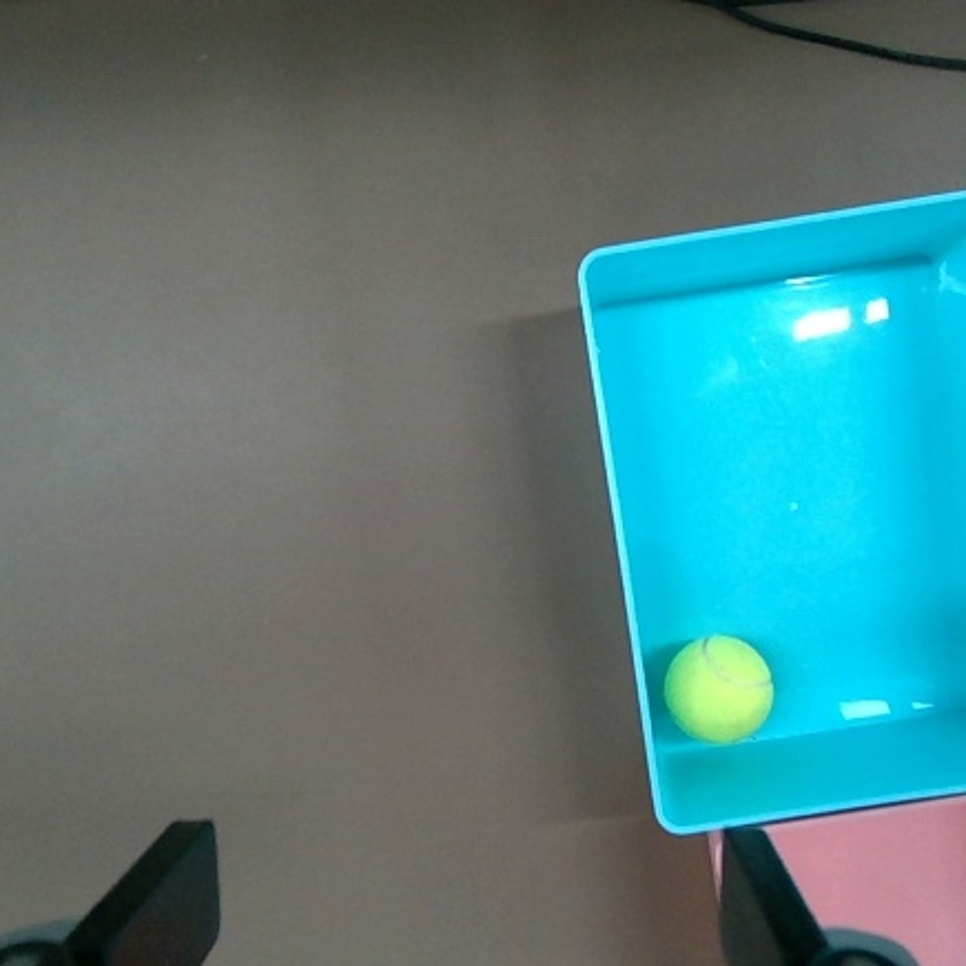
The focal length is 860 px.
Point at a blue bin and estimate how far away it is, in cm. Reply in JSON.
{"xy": [617, 510], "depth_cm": 46.1}
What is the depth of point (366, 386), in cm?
56.0
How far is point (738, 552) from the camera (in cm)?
56.3
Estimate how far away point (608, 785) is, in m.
0.576
